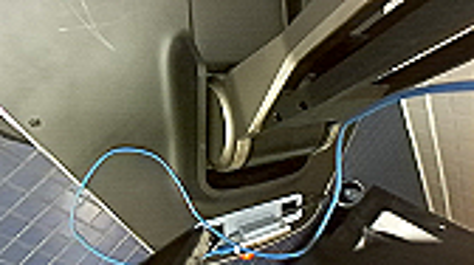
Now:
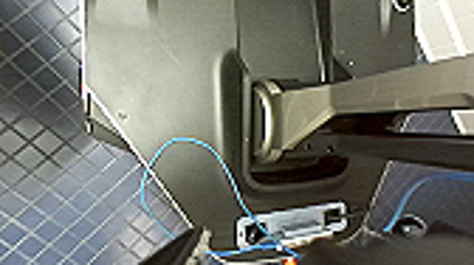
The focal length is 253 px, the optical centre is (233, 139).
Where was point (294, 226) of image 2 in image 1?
[252, 225]
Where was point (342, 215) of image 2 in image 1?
[299, 206]
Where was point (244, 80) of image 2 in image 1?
[198, 73]
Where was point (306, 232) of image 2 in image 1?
[263, 232]
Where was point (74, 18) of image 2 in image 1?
out of view
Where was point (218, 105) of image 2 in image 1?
[167, 103]
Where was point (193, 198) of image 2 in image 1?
[140, 212]
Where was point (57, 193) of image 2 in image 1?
out of view
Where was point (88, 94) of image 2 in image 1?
out of view
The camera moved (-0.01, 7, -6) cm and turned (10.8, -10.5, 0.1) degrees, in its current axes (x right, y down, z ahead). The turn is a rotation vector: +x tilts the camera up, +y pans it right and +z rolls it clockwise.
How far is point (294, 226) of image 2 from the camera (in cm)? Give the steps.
Match in image 1: (252, 225)
Lens distortion: small
Corrected for the turn = (252, 225) rotated by (-10.8, 10.5, -0.1) degrees = (304, 287)
Disparity in y = 287 - 226 = 61 px
Pixels from centre = 287 - 139 = 148 px
Depth = (focal length · move down - pixels from centre · move ahead) / disparity = (253 · 7 - 148 · (-6)) / 61 = (1771 - (-888)) / 61 = 2659 / 61 = 43.6 cm
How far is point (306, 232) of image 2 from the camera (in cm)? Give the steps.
Match in image 1: (263, 232)
Lens distortion: small
Corrected for the turn = (263, 232) rotated by (-10.8, 10.5, -0.1) degrees = (317, 296)
Disparity in y = 296 - 232 = 64 px
Pixels from centre = 296 - 139 = 157 px
Depth = (focal length · move down - pixels from centre · move ahead) / disparity = (253 · 7 - 157 · (-6)) / 64 = (1771 - (-942)) / 64 = 2713 / 64 = 42.4 cm
